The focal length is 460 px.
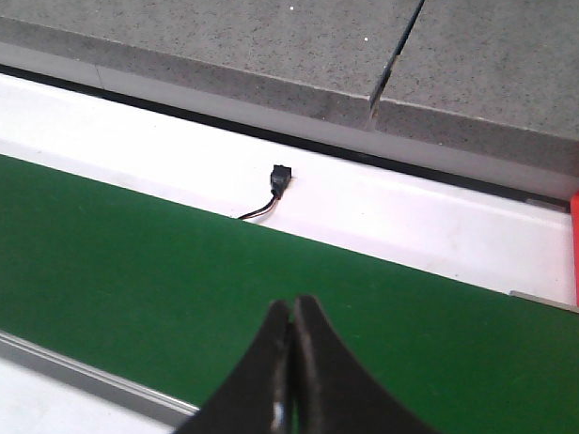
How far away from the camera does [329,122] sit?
0.508 m

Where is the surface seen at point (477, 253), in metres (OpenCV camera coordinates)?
(0.180, 0.034, 0.445)

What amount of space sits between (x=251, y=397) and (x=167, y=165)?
480 mm

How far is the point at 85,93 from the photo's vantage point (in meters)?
0.621

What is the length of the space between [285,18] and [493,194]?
317 millimetres

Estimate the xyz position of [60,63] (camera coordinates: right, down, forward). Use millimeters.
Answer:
(-295, -198, 597)

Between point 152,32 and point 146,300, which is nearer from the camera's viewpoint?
point 146,300

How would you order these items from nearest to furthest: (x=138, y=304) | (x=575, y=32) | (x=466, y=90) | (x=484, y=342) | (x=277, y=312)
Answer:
(x=277, y=312)
(x=484, y=342)
(x=138, y=304)
(x=466, y=90)
(x=575, y=32)

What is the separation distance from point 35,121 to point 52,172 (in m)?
0.203

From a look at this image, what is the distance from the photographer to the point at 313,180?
1.672 ft

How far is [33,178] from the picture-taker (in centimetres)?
41.7

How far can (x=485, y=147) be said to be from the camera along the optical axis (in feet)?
1.467

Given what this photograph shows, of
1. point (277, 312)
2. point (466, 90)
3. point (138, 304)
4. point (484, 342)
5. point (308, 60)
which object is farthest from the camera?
point (308, 60)

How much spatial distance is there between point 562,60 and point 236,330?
44.4 cm

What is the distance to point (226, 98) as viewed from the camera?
1.769 feet

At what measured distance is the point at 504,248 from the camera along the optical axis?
0.448 meters

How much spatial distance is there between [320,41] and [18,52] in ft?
1.304

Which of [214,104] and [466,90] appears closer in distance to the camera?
[466,90]

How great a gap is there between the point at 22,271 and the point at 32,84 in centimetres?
38.9

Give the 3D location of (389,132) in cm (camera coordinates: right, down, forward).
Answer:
(10.3, -8.7, 47.6)

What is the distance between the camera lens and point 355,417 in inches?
2.61

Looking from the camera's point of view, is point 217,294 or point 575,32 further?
point 575,32

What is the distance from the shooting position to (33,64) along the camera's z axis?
24.23 inches
